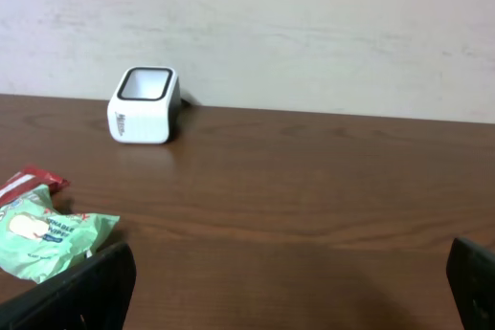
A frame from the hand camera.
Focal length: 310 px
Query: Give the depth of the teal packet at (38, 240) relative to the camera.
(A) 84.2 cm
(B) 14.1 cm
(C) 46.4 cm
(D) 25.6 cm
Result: (D) 25.6 cm
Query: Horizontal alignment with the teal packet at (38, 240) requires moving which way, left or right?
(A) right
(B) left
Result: (B) left
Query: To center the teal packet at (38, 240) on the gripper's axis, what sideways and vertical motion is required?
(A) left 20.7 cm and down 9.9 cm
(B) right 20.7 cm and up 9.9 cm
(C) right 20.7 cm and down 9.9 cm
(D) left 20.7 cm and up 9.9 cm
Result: (A) left 20.7 cm and down 9.9 cm
